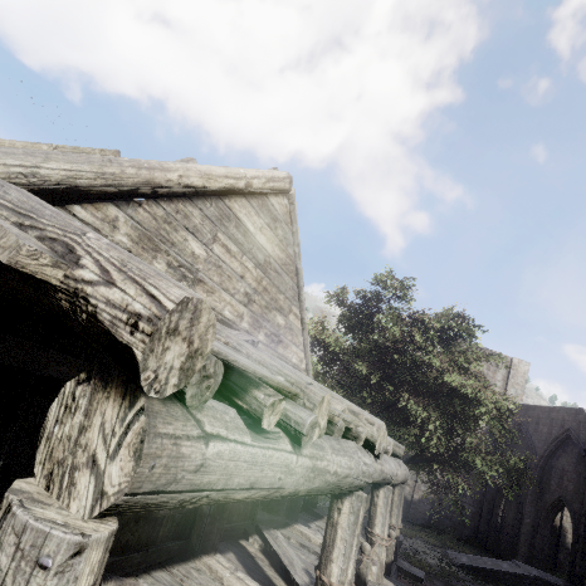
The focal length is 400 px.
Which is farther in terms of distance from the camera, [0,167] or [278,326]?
[278,326]

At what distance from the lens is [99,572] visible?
4.71 ft

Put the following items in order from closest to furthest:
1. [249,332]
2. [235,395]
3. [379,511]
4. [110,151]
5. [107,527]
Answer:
[107,527] < [235,395] < [110,151] < [249,332] < [379,511]

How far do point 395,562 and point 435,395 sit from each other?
27.1 feet

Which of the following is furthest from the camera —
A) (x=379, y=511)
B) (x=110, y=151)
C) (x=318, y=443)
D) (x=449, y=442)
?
(x=449, y=442)

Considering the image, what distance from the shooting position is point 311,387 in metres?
3.61

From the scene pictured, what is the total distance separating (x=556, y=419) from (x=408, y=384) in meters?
15.6

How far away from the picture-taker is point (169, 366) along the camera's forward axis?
1.62 meters

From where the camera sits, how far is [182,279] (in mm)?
5337

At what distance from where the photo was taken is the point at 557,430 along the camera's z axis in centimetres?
2618

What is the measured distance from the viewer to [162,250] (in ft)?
16.1

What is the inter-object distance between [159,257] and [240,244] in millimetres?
1705

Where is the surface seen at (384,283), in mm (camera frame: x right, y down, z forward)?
(4094, -441, 18795)

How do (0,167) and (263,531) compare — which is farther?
(263,531)

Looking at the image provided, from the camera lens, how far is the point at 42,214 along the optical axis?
213 centimetres

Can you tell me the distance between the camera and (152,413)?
161 cm

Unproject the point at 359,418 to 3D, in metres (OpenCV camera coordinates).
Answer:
(0.86, 1.67, 5.50)

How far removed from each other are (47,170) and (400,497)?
10.9 m

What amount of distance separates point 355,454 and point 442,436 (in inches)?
521

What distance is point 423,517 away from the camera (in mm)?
28572

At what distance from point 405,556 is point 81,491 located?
21473mm

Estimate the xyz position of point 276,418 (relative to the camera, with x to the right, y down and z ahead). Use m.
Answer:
(-0.13, 0.91, 2.94)

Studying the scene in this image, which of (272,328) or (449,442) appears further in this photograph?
(449,442)
